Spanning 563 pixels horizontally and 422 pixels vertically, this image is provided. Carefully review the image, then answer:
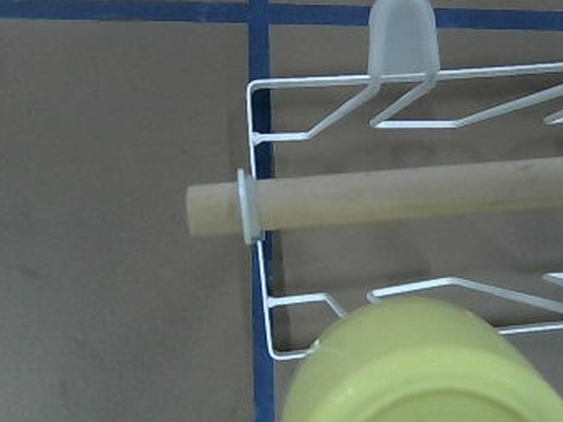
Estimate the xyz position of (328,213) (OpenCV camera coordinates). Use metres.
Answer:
(0.012, 0.001, 0.199)

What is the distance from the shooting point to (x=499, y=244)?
371mm

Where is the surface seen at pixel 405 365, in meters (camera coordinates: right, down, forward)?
(0.022, 0.028, 0.136)

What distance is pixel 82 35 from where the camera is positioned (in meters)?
0.381

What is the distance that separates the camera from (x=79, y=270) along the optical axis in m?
0.376

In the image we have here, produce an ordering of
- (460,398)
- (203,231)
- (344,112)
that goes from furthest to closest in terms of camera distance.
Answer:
(344,112), (203,231), (460,398)

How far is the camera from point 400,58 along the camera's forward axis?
0.218m

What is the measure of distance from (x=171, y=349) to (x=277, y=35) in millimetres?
161

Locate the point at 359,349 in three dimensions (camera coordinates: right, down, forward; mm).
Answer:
(15, 28, 151)

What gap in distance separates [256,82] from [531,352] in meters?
0.191

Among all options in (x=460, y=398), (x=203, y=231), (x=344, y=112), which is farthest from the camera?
(x=344, y=112)

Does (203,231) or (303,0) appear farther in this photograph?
(303,0)

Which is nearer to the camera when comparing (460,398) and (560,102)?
(460,398)

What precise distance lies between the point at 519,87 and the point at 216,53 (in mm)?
151

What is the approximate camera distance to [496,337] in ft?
0.521

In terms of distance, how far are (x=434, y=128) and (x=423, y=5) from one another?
6.40 inches

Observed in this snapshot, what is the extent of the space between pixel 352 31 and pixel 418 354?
0.266m

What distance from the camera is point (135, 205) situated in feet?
1.237

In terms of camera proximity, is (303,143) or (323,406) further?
(303,143)

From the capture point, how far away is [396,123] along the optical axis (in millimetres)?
372

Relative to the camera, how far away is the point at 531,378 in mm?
134

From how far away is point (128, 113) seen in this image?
37.9cm

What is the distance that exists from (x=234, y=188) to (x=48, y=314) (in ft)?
0.685
